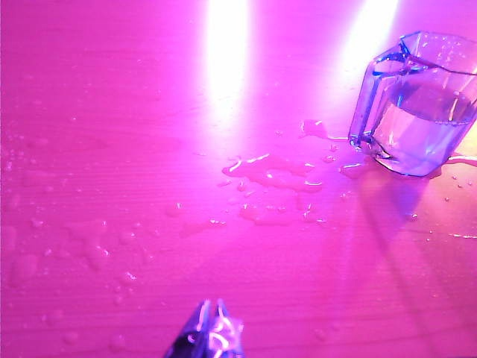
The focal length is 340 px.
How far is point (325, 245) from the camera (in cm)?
24.7
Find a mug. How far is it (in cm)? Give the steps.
Location: (417, 104)
Endpoints: (399, 173), (437, 33)
Apparent size = sqrt((437 - 399)**2 + (173 - 33)**2) = 145 px
Actual size ~ 12.1 cm
Depth = focal length * actual size / apparent size = 340 * 12.1 / 145 = 28.4 cm
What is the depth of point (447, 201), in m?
0.290
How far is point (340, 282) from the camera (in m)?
0.226
